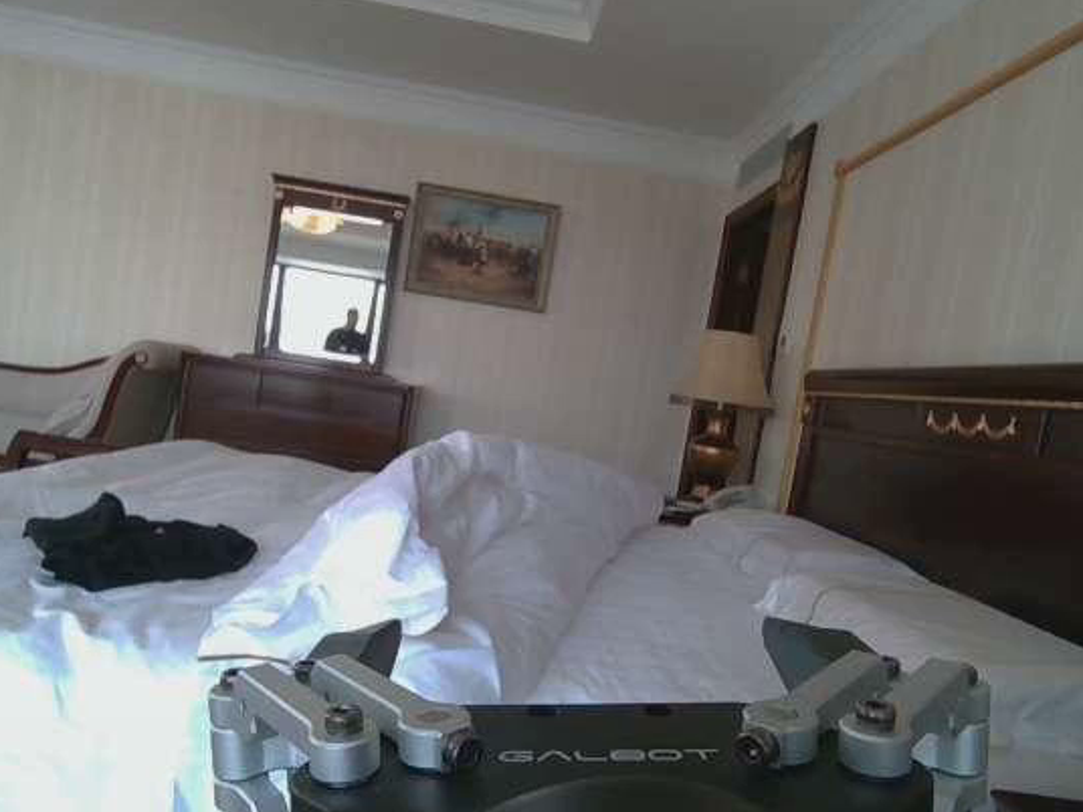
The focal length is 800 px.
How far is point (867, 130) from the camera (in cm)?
283.9
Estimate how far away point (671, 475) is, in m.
4.608
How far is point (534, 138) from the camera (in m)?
4.380
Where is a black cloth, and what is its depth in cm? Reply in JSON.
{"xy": [104, 548], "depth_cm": 111.9}
